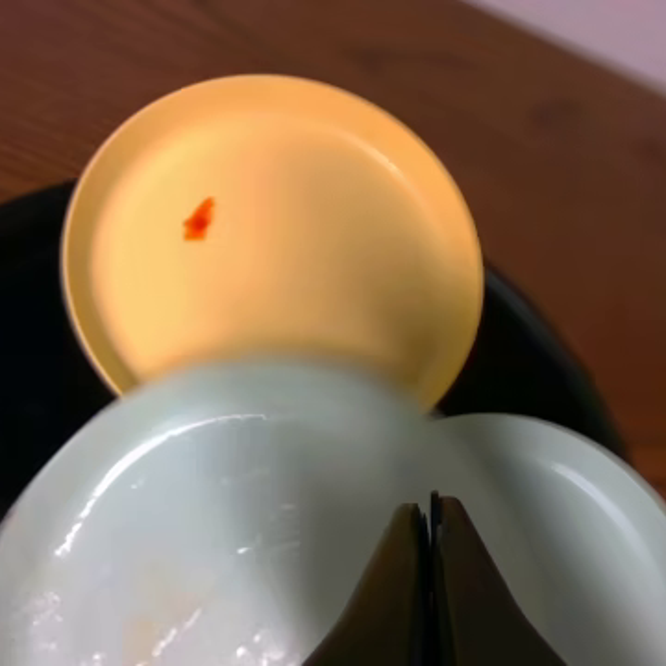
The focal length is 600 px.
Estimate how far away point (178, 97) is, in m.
0.270
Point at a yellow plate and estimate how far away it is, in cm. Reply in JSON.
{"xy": [330, 269], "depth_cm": 29.2}
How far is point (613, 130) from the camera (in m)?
0.450
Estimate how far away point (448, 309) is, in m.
0.297
